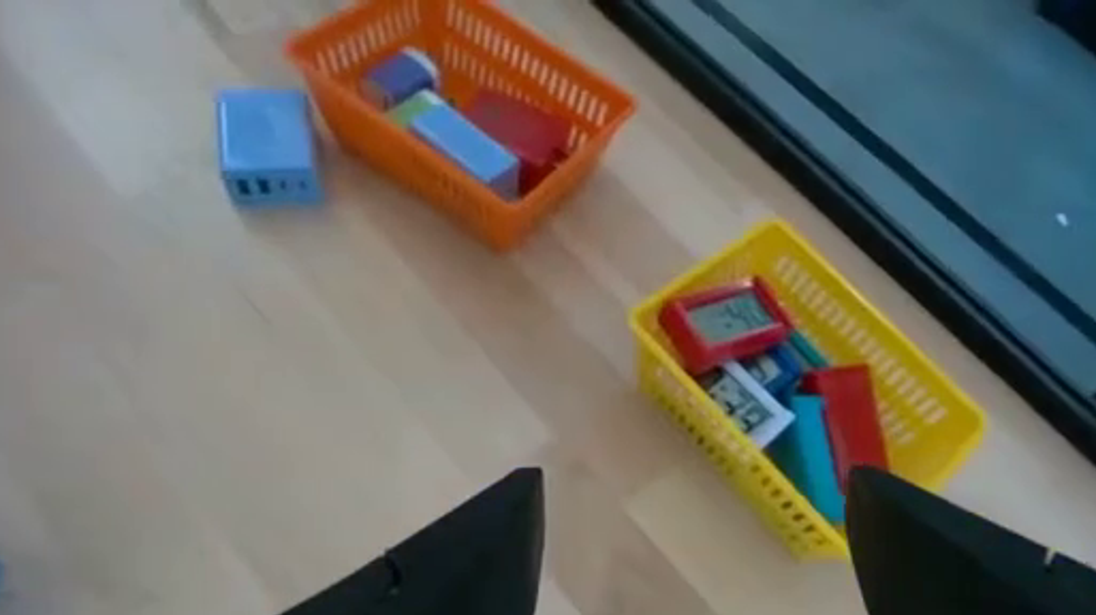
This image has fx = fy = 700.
Query: Which side of the frame, left or right, is free of the blue block at (268, 148)?
Result: right
Query: If the camera wanted to lean toward the blue block at (268, 148), which way would it lean, right or left?
Result: left
Query: If you read the image row by row starting at the bottom edge, which of the blue block at (268, 148) or the red digital clock at (723, 323) comes up first?
Result: the red digital clock
